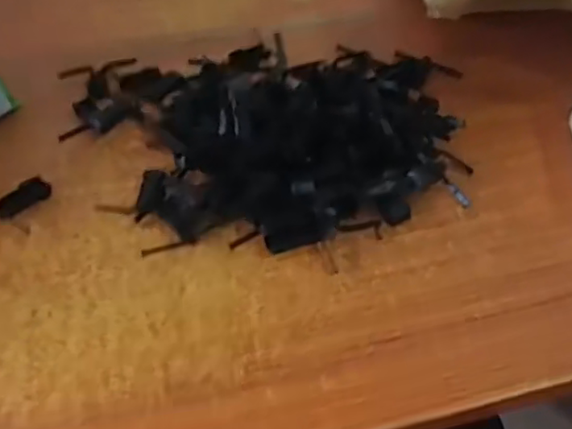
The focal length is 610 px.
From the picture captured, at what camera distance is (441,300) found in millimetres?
489

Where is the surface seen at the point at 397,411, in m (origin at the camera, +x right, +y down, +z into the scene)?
(0.079, 0.138, 0.429)

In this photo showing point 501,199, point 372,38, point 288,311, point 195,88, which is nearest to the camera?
point 288,311

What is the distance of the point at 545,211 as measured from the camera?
0.543m

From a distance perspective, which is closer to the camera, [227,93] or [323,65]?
[227,93]

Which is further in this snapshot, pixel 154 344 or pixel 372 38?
pixel 372 38

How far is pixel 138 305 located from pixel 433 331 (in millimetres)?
232

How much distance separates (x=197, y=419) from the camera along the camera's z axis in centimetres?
42.9

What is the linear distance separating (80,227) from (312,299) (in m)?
0.212

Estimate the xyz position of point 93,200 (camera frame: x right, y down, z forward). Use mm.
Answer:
(-174, -13, 565)

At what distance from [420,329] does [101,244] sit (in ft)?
0.898

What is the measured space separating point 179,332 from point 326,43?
1.309 ft

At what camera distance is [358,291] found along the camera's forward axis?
49.5 centimetres

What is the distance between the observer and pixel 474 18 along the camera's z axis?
70.1 cm

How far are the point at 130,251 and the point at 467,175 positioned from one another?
1.028 feet

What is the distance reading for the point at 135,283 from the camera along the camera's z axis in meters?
0.503

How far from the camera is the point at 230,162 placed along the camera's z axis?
0.535 m

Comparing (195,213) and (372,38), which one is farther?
(372,38)

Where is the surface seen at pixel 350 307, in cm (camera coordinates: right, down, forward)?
(5.2, 7.4, 48.7)

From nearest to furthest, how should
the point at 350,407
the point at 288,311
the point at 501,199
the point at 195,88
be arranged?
the point at 350,407 → the point at 288,311 → the point at 501,199 → the point at 195,88

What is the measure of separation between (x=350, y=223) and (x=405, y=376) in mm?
142

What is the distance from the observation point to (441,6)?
0.604 m

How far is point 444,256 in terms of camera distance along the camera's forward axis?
1.687 feet
